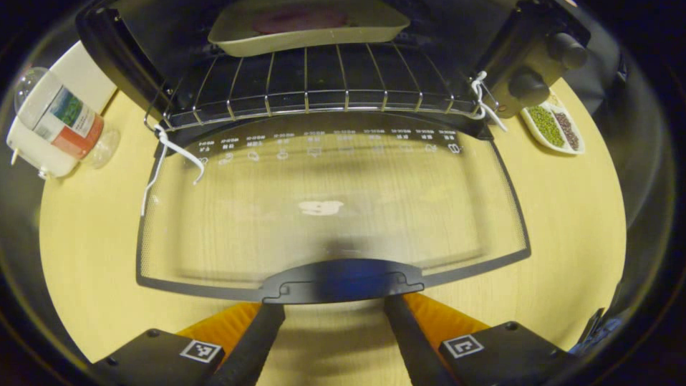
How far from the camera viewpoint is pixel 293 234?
5.94 inches

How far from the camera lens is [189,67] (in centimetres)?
13.9

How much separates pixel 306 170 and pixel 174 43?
168 mm

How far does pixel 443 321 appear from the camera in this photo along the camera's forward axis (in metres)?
0.09

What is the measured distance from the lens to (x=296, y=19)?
14.3cm

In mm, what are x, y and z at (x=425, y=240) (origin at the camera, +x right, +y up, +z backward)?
(60, -38, -154)

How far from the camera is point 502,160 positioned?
178 mm

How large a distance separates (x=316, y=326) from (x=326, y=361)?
37 millimetres

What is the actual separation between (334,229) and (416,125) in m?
0.12

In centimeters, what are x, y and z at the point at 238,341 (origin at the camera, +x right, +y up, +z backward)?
(-4.5, -7.7, -7.4)

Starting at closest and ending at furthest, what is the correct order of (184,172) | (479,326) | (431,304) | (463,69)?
(479,326) → (431,304) → (463,69) → (184,172)

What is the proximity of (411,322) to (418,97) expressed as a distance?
0.516 ft

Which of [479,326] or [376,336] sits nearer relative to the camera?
[479,326]

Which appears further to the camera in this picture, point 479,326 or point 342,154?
point 342,154

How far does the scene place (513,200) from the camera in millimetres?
167

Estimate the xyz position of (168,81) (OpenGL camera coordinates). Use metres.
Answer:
(-0.134, 0.100, -0.118)

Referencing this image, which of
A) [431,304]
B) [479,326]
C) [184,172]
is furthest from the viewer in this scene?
[184,172]

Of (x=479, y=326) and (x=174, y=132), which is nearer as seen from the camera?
(x=479, y=326)

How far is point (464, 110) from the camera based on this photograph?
0.471 feet

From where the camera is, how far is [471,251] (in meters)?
0.15

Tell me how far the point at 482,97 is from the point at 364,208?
0.13m

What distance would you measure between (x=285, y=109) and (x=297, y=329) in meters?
0.17

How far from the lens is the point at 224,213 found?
0.500 feet
